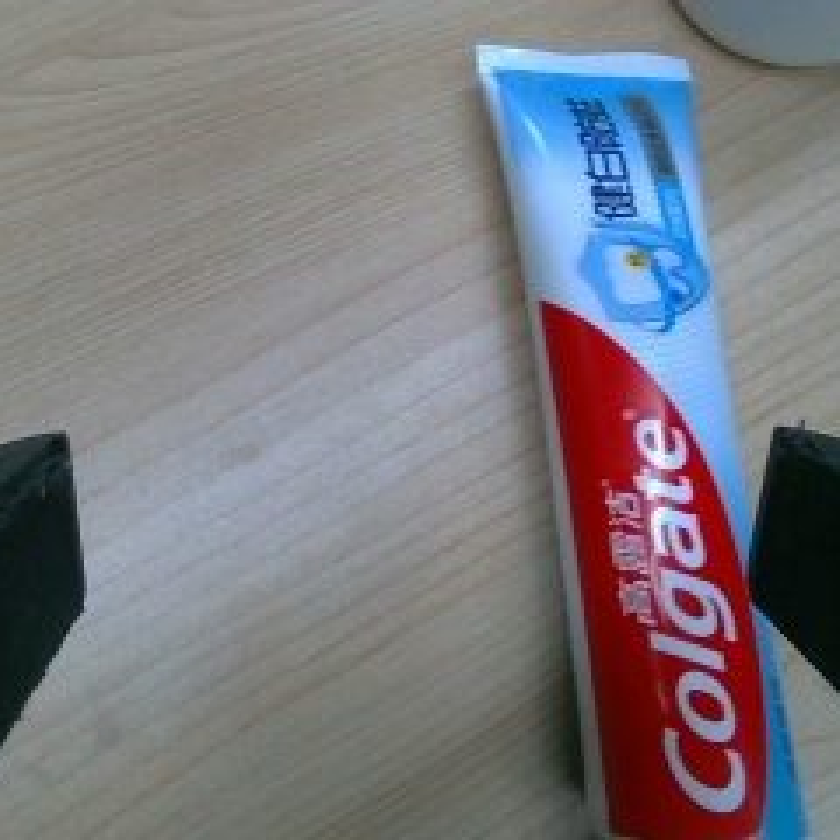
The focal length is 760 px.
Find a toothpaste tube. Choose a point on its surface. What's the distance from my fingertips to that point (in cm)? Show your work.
Where the fingertips would meet: pixel (401, 470), depth ≈ 11.4 cm
Toothpaste tube: pixel (687, 761), depth ≈ 13.5 cm
Forward = object depth − fingertip depth = 13.5 − 11.4 = 2.1 cm
Right of the fingertips ≈ 5.3 cm
Down from the fingertips ≈ 5.4 cm
Distance = √(forward² + right² + down²) = √(2.1² + 5.3² + 5.4²) = 7.9 cm
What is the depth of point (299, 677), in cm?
16.8
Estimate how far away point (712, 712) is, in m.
0.14
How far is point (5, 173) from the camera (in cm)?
20.2
